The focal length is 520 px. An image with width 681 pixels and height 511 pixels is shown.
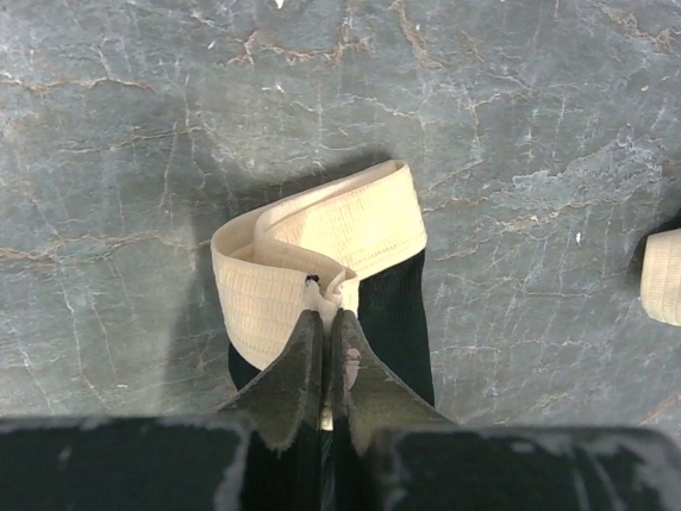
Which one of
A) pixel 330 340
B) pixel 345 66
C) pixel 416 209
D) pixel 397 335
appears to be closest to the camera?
pixel 330 340

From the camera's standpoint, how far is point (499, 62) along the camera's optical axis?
0.662ft

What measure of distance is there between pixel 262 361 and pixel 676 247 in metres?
0.230

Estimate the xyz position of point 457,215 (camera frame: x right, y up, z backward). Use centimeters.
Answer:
(5.1, 1.8, -22.6)

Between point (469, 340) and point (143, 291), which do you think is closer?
point (143, 291)

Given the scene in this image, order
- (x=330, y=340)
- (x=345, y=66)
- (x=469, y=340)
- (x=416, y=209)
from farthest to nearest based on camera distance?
(x=469, y=340)
(x=416, y=209)
(x=345, y=66)
(x=330, y=340)

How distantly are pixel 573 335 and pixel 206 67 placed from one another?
0.803 ft

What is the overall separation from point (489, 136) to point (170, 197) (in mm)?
130

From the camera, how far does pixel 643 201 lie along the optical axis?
0.270 meters

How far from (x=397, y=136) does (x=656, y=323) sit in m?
0.236

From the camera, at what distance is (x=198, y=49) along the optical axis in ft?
0.520

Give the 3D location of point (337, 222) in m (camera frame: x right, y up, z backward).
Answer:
(-0.001, 0.012, -0.185)

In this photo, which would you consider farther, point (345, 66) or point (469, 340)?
point (469, 340)

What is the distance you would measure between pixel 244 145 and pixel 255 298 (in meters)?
0.054

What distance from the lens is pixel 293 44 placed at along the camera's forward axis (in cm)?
16.9

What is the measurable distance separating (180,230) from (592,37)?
0.184 meters

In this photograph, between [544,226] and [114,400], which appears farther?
[544,226]

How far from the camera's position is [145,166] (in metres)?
0.167

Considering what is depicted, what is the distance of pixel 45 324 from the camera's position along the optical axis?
0.176 meters

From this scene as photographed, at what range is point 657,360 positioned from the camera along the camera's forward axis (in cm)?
34.4

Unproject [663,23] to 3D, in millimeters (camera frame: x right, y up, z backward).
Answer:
(142, 102, -225)

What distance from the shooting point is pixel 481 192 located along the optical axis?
0.740ft

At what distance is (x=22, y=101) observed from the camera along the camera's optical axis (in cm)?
14.6
